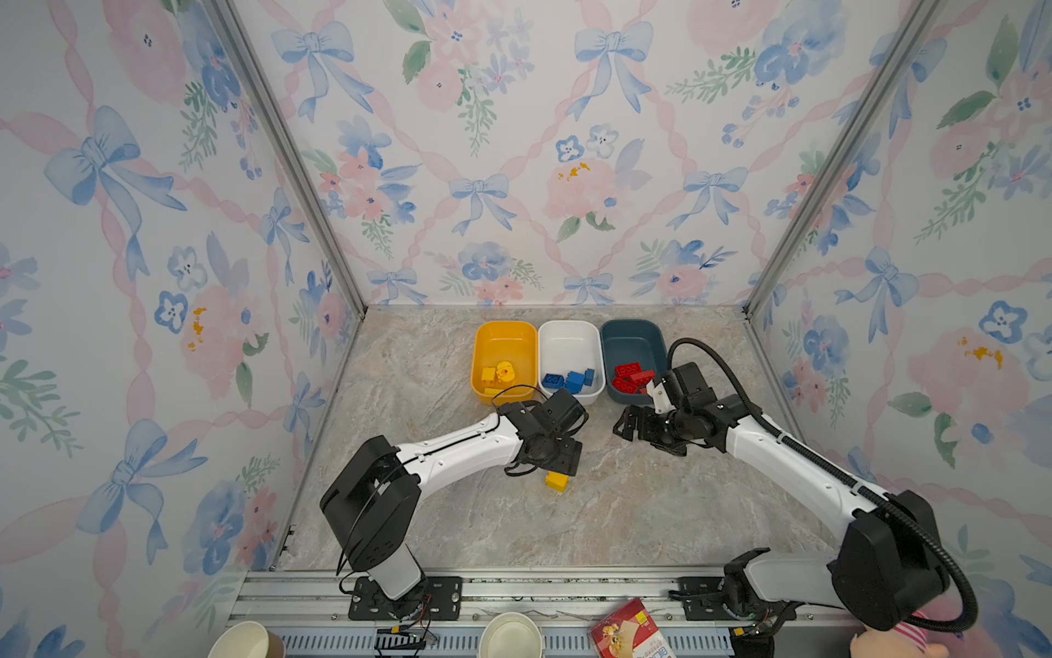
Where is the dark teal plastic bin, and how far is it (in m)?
(641, 342), 1.134 m
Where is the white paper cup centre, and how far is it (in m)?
(515, 634), 0.727 m
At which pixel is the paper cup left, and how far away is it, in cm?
(244, 637), 64.7 cm
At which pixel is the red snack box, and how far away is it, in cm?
(630, 629), 69.5 cm
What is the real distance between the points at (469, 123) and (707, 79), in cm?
48.5
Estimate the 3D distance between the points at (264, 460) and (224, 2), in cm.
81.8
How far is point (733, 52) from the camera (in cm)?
77.6
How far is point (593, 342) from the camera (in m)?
1.098
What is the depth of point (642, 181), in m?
0.967
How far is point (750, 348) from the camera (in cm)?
115.1
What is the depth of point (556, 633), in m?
0.731
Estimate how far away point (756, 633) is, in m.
0.731
